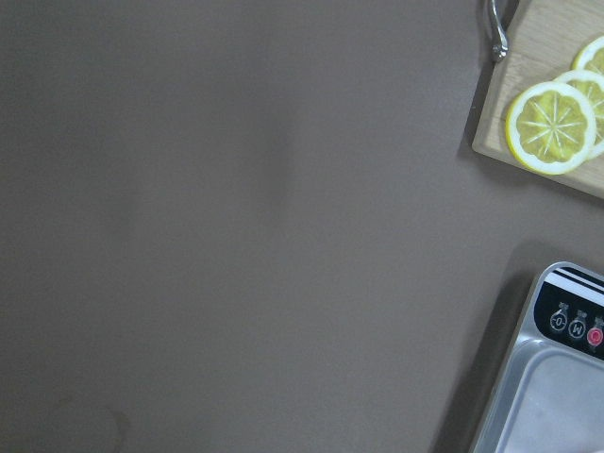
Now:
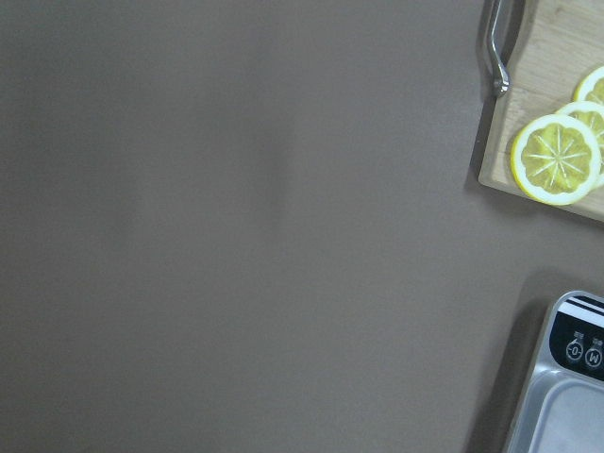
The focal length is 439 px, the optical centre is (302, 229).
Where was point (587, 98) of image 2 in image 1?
[586, 67]
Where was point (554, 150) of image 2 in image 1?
[550, 118]
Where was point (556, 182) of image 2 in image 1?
[550, 151]
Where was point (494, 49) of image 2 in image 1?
[494, 13]
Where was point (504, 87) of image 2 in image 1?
[503, 52]
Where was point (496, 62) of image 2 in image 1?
[496, 26]
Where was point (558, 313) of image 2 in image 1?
[544, 284]
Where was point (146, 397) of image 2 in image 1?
[127, 351]
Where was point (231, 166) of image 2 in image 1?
[221, 120]
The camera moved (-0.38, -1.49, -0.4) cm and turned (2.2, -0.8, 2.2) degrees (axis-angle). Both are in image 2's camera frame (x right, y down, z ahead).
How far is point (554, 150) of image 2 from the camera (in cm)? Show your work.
Match in image 1: (550, 118)
Lens distortion: small
Corrected for the turn = (550, 118) rotated by (-2.2, 0.8, -2.2) degrees = (552, 125)
Shift in y = 125 - 150 = -25 px
Pixels from centre = 125 - 229 = -104 px
Depth = (focal length * move down - pixels from centre * move ahead) / shift = (439 * (-1.49) - (-104) * (-0.4)) / (-25) = (-654.11 - 41.6) / (-25) = -695.71 / (-25) = 27.8 cm
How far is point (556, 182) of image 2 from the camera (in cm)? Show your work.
Match in image 1: (550, 151)
Lens distortion: small
Corrected for the turn = (550, 151) rotated by (-2.2, 0.8, -2.2) degrees = (554, 158)
Shift in y = 158 - 182 = -24 px
Pixels from centre = 158 - 229 = -71 px
Depth = (focal length * move down - pixels from centre * move ahead) / shift = (439 * (-1.49) - (-71) * (-0.4)) / (-24) = (-654.11 - 28.4) / (-24) = -682.51 / (-24) = 28.4 cm
